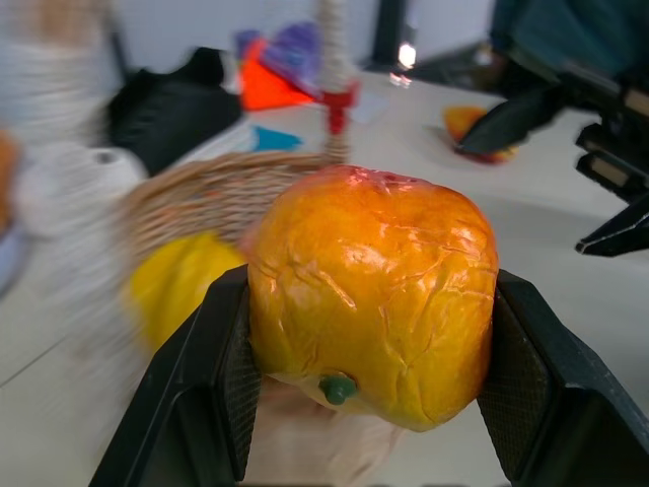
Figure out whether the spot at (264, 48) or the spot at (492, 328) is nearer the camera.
The spot at (492, 328)
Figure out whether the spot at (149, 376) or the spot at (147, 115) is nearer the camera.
The spot at (149, 376)
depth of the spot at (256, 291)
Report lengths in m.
0.079 m
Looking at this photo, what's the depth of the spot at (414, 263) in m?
0.072 m
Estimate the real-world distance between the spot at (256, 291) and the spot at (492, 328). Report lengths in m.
0.047 m
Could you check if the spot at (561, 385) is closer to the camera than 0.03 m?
No
